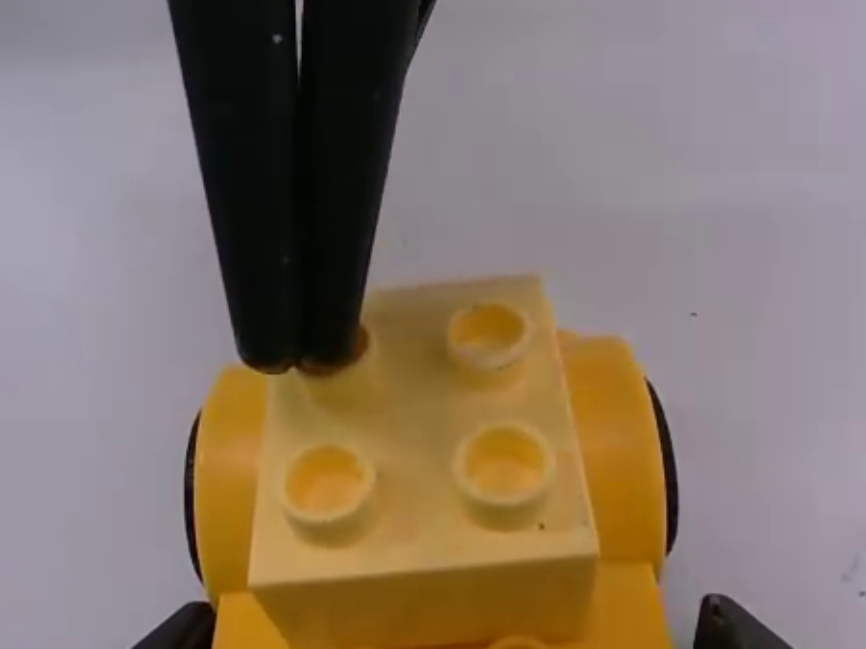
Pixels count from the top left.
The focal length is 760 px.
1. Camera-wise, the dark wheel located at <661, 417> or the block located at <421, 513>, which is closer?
the block
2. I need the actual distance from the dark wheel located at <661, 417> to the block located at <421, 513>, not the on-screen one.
4.0 cm
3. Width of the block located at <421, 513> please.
3.3 cm
